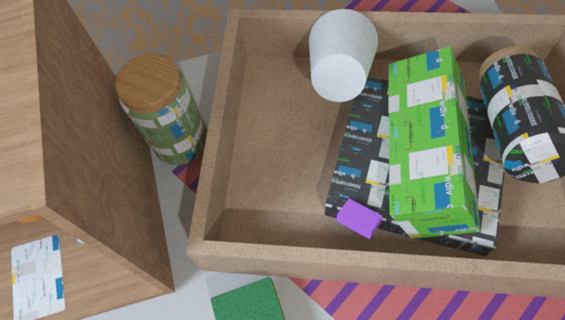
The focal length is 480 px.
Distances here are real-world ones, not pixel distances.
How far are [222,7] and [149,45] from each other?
0.965 feet

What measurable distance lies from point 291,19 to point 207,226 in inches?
10.37

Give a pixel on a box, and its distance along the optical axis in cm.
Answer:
(430, 147), 46.8 cm

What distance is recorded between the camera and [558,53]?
555 mm

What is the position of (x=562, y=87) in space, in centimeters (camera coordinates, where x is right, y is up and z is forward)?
(31.5, 8.1, 54.1)

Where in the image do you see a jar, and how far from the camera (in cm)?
(162, 108), 46.9 cm

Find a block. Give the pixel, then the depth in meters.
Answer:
(359, 218), 0.475 meters

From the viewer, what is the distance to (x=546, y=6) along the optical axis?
1.64 m

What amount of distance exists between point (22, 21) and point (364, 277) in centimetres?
36.8

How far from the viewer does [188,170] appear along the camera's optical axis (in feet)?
1.89

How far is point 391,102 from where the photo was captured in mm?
520

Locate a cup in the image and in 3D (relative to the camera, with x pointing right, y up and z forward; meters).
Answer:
(342, 54), at (0.061, 0.107, 0.489)

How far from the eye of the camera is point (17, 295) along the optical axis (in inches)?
20.29

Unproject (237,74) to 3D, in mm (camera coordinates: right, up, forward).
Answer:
(-54, 104, 582)

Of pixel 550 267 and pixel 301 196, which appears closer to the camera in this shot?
pixel 550 267

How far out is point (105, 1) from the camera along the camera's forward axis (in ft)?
5.90

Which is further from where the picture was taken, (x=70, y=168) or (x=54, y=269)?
(x=54, y=269)

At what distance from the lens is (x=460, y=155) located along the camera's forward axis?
44.8 centimetres

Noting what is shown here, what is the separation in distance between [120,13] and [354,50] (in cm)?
149.6

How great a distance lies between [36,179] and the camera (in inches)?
10.98

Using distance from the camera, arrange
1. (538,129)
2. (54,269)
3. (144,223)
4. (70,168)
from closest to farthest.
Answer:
(70,168)
(538,129)
(144,223)
(54,269)
